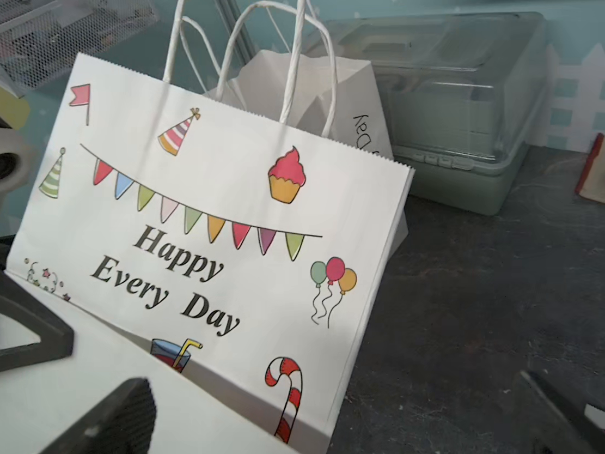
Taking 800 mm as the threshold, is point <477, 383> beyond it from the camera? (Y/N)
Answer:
N
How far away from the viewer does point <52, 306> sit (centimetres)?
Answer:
Around 22 cm.
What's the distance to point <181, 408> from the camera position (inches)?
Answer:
Close to 8 in.
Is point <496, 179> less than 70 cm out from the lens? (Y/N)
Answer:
Y
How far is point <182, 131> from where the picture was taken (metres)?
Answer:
Close to 0.21 m.
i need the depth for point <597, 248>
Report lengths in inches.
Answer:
Maybe 18 in.
